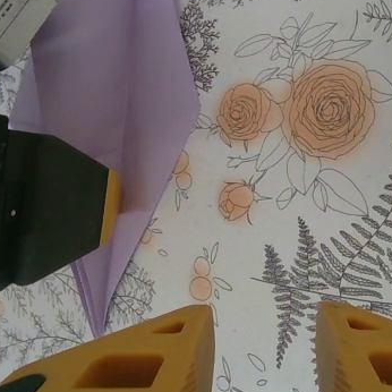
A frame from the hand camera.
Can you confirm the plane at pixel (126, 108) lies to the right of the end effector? No
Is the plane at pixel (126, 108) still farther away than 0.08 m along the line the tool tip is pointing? Yes
